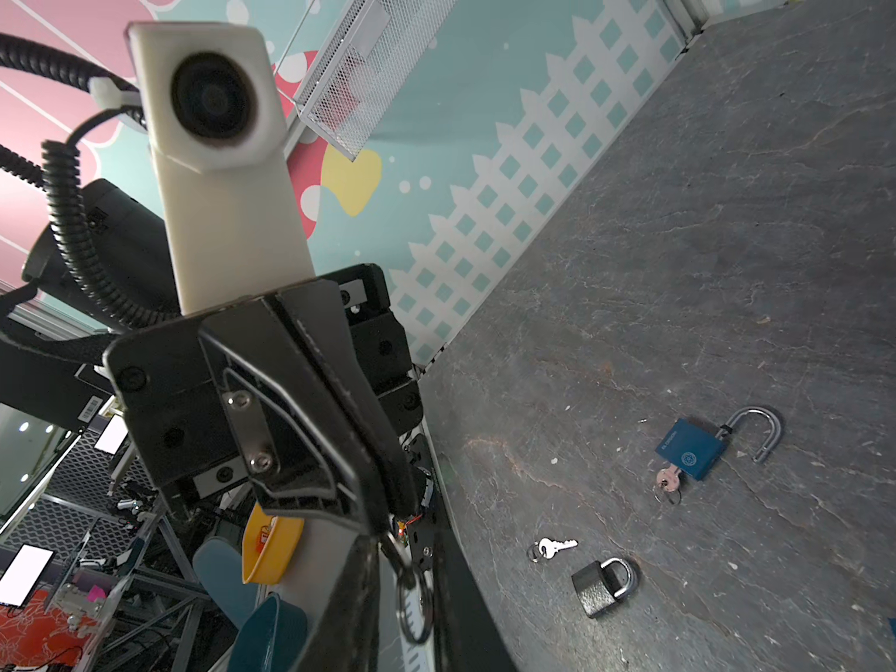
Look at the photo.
Q: To drag the grey padlock at (589,579) away from the centre of the photo, which way should it be pulled, right or left?
A: Right
Q: Would sliding the thin key at (546,545) rightward in the image start closing the horizontal gap to the blue padlock at (690,447)?
A: Yes
Q: Scanning upward from the bottom edge of the image, which of the grey padlock at (589,579) or the blue padlock at (690,447) do you hit last?
A: The blue padlock
Q: Answer true or false: the thin key at (546,545) is to the left of the blue padlock at (690,447).
A: True
